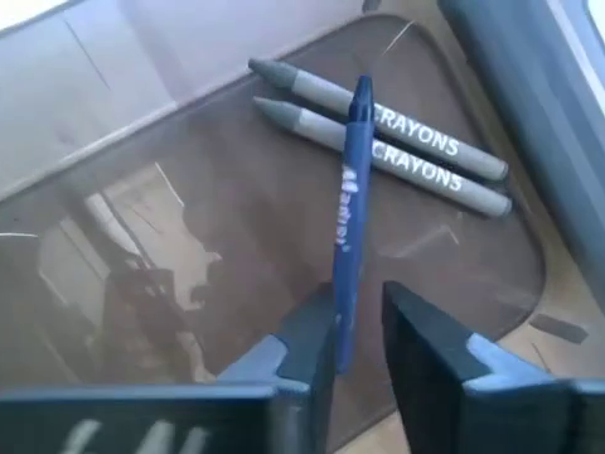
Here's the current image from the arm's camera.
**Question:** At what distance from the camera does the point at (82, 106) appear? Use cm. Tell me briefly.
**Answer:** About 12.0 cm from the camera.

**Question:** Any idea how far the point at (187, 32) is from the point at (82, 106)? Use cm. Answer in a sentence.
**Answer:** They're about 3.7 cm apart.

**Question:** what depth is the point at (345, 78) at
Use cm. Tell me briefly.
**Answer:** Approximately 12.8 cm.

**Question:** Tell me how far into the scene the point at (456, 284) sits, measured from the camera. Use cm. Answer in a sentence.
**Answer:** The depth is 13.2 cm.

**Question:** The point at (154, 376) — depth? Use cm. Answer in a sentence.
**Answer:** The point at (154, 376) sits about 12.3 cm away.

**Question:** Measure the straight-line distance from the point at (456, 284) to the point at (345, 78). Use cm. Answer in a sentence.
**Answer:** They're about 7.6 cm apart.

